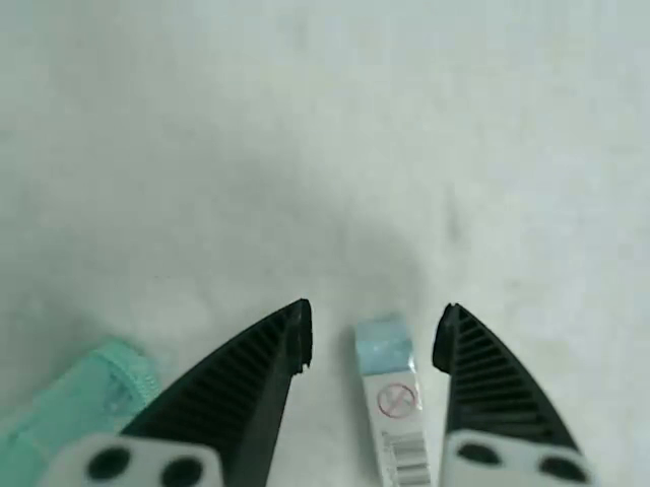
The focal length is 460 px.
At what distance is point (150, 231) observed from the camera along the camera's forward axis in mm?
151

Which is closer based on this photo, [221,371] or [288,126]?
[221,371]

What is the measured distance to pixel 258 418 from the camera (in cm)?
9.6

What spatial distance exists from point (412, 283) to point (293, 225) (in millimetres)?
47

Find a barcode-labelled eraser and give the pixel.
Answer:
(388, 405)

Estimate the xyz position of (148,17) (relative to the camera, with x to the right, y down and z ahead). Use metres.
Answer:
(-0.054, -0.066, 0.135)

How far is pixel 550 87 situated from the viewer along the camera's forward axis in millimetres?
145

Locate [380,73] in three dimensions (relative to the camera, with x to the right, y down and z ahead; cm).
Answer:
(1.4, -5.2, 14.1)

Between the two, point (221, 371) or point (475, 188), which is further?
point (475, 188)

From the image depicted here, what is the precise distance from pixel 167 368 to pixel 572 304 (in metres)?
0.148

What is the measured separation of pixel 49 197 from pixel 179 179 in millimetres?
43

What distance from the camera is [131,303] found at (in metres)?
0.161

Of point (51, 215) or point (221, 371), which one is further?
point (51, 215)

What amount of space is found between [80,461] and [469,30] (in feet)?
0.469

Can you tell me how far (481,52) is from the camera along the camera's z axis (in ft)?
0.459

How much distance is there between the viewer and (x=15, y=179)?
0.483 ft

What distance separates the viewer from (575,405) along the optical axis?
6.97 inches

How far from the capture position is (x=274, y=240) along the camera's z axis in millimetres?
154
